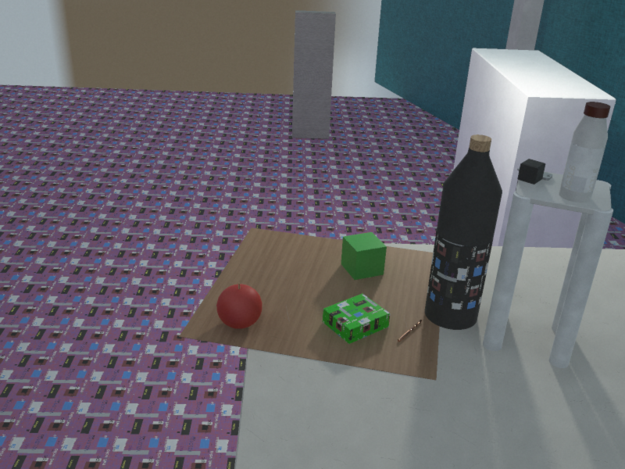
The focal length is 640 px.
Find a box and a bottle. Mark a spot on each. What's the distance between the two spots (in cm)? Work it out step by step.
Box: pixel (355, 318), depth: about 100.1 cm
Bottle: pixel (585, 154), depth: about 83.1 cm
Difference in the image plane: about 37.3 cm
Depth difference = 100.1 - 83.1 = 17.0 cm
Total distance = sqrt(difference in the image plane^2 + depth difference^2) = sqrt(37.3^2 + 17.0^2) = 41.0 cm
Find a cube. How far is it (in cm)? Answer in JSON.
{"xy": [531, 171], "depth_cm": 90.5}
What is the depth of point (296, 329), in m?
1.01
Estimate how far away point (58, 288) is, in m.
2.71
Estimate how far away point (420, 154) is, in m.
4.34
